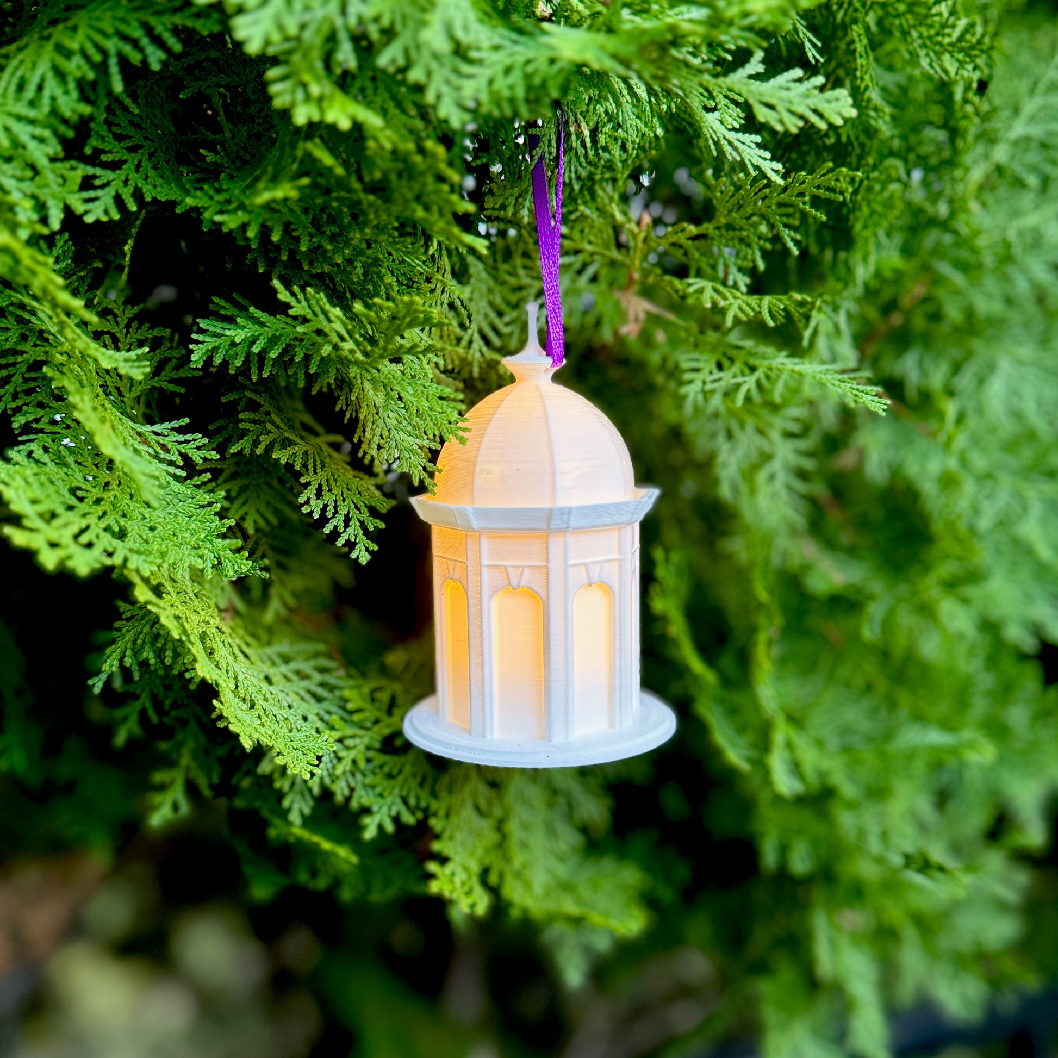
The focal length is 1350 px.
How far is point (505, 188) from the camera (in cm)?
32.0
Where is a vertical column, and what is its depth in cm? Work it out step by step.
Position in the image: (559, 640)
Edge pixels: (559, 532), (559, 740)
Size in pixels = 740 - 532 = 208 px
Actual size ≈ 4.7 cm
Distance from the camera = focal length × actual size / size in pixels = 1350 × 4.7 / 208 = 30.5 cm
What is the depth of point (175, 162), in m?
0.296
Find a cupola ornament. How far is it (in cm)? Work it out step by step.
Position in the image: (536, 571)
Edge pixels: (536, 767), (542, 159)
Size in pixels = √((542 - 536)² + (767 - 159)²) = 608 px
Actual size ≈ 14.0 cm
Distance from the camera = focal length × actual size / size in pixels = 1350 × 14.0 / 608 = 31.1 cm
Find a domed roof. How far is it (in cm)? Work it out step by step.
Position in the image: (535, 445)
Edge pixels: (442, 450), (622, 440)
Size in pixels = √((622 - 442)² + (450 - 440)²) = 180 px
Actual size ≈ 4.1 cm
Distance from the camera = focal length × actual size / size in pixels = 1350 × 4.1 / 180 = 30.7 cm
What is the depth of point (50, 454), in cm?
29.1
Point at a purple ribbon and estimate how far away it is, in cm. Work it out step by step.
Position in the image: (550, 240)
Edge pixels: (554, 365), (559, 111)
Size in pixels = √((559 - 554)² + (365 - 111)²) = 254 px
Actual size ≈ 5.9 cm
Distance from the camera = focal length × actual size / size in pixels = 1350 × 5.9 / 254 = 31.4 cm
